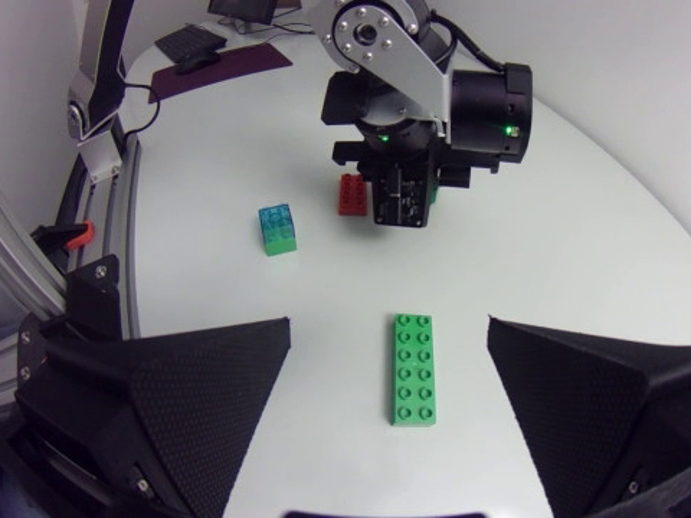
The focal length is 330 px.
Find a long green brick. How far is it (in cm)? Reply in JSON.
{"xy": [416, 369], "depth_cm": 24.5}
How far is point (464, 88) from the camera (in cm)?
20.1
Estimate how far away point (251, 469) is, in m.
0.19
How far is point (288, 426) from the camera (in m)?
0.22
